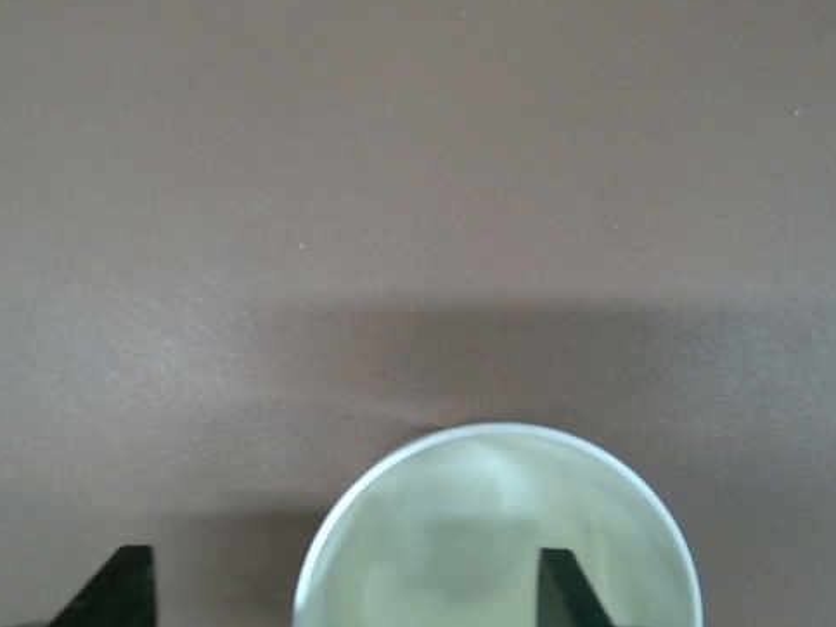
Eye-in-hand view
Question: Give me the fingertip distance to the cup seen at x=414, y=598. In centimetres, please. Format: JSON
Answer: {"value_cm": 4.4}

